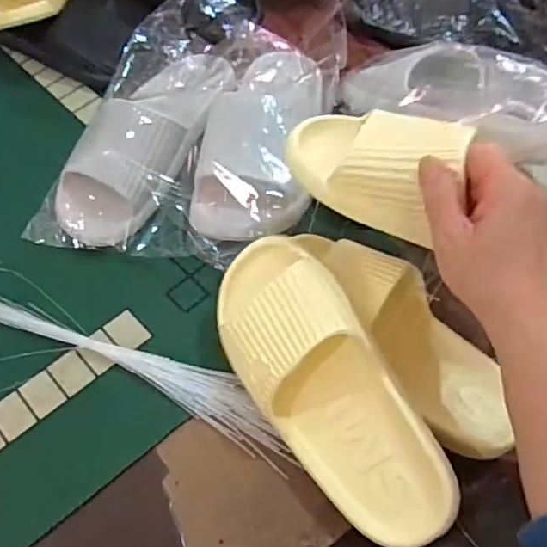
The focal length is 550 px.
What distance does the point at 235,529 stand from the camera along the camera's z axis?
0.386m

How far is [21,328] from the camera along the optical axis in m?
0.479

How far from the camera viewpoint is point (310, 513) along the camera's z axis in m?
0.394

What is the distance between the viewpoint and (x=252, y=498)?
39.9cm

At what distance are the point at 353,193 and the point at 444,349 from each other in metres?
0.152

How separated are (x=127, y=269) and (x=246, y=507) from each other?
0.833 feet

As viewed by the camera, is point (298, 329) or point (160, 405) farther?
point (160, 405)

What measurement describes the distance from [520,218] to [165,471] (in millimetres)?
301

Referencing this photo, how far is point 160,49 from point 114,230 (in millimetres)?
266

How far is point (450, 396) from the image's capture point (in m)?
0.441

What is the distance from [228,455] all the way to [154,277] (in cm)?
19.1

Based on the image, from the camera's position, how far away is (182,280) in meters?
0.514

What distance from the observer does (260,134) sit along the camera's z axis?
55.1cm

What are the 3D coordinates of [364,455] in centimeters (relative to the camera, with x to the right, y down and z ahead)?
(6.3, 13.5, 38.8)

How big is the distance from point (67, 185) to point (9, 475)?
29.1 centimetres

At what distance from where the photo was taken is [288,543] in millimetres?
382

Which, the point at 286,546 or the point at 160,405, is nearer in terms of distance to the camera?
the point at 286,546

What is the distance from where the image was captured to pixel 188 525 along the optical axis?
38.6 cm

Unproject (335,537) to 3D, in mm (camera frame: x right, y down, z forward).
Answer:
(44, 197, 385)

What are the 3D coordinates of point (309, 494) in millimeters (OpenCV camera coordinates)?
(25, 171, 399)
